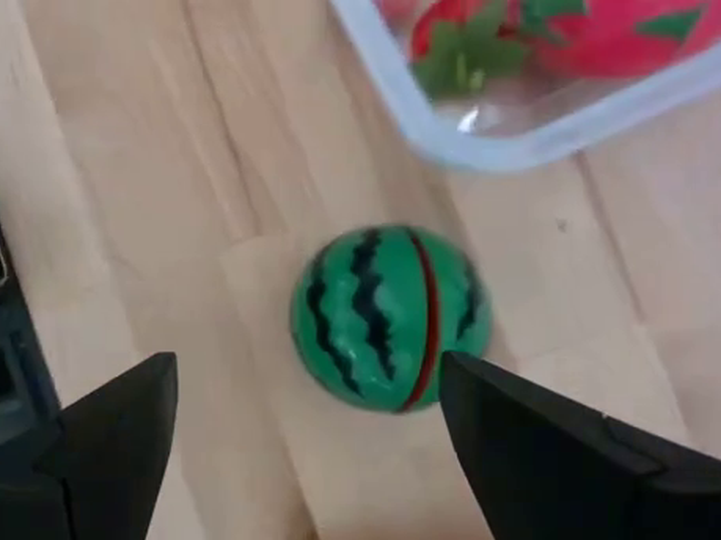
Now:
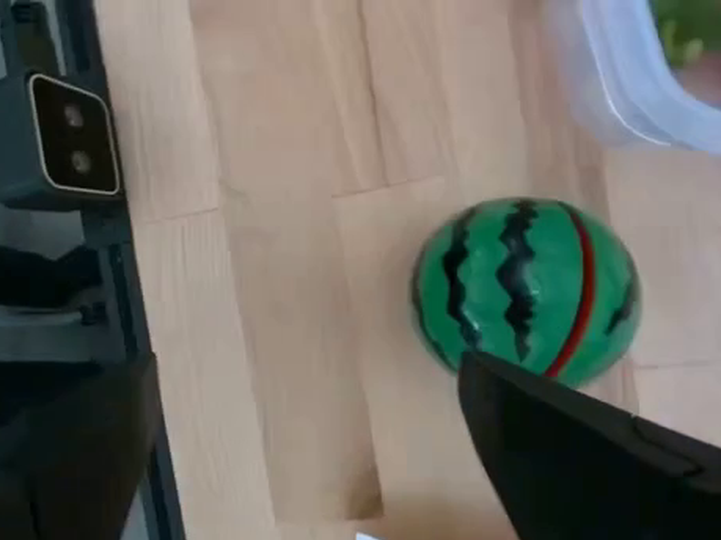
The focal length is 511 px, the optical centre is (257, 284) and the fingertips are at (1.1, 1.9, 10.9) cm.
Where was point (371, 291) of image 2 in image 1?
[266, 334]
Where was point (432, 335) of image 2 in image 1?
[313, 370]
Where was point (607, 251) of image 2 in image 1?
[446, 264]
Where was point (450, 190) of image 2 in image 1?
[319, 226]
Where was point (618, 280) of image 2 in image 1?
[461, 288]
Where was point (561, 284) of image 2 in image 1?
[409, 302]
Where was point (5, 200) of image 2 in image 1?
out of view
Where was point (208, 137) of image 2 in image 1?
[89, 212]
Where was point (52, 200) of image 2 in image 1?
out of view
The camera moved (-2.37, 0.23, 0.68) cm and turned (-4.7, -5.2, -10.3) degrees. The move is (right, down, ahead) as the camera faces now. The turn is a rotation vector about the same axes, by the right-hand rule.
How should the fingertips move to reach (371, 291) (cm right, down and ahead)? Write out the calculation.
Same point in image 1: (266, 334)
Lens distortion: small
With the camera's turn undone = (266, 334) rotated by (4.7, 5.2, 10.3) degrees = (307, 297)
Shift in x = 307 - 371 = -64 px
Pixels from centre = 307 - 257 = 50 px
Depth = (focal length * move right - pixels from centre * move ahead) / shift = (511 * (-2.37) - 50 * 0.68) / (-64) = (-1211.07 - 34) / (-64) = -1245.07 / (-64) = 19.5 cm
Right of the camera = (x - centre x) * depth / focal length = (371 - 257) * 19.5 / 511 = 4.4 cm
Down from the camera = (y - centre y) * depth / focal length = (291 - 284) * 19.5 / 511 = 0.3 cm
Offset = (right, down, depth) - fingertips = (4.4, 0.3, 19.5) - (1.1, 1.9, 10.9) = (3.3, -1.6, 8.6) cm
Between the fingers? no
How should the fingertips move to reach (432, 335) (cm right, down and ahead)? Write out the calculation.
Same point in image 1: (313, 370)
Lens distortion: small
With the camera's turn undone = (313, 370) rotated by (4.7, 5.2, 10.3) degrees = (347, 341)
Shift in x = 347 - 432 = -85 px
Pixels from centre = 347 - 257 = 90 px
Depth = (focal length * move right - pixels from centre * move ahead) / shift = (511 * (-2.37) - 90 * 0.68) / (-85) = (-1211.07 - 61.2) / (-85) = -1272.27 / (-85) = 15.0 cm
Right of the camera = (x - centre x) * depth / focal length = (432 - 257) * 15.0 / 511 = 5.1 cm
Down from the camera = (y - centre y) * depth / focal length = (335 - 284) * 15.0 / 511 = 1.5 cm
Offset = (right, down, depth) - fingertips = (5.1, 1.5, 15.0) - (1.1, 1.9, 10.9) = (4.0, -0.4, 4.1) cm
Between the fingers? no
